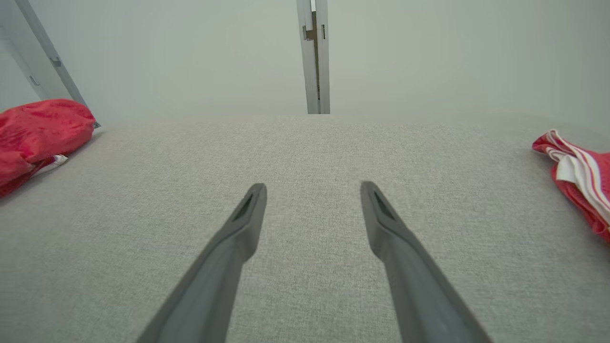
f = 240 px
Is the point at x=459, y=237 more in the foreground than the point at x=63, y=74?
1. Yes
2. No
1

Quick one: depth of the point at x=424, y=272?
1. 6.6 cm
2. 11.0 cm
1

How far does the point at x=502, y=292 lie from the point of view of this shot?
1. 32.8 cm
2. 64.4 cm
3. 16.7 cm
3

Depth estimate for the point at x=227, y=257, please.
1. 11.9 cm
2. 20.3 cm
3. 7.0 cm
3

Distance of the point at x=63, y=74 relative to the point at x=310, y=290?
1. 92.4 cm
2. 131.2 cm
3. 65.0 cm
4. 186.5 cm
2

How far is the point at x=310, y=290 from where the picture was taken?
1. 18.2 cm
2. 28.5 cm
1

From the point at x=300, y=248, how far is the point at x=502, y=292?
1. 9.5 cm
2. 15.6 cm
2

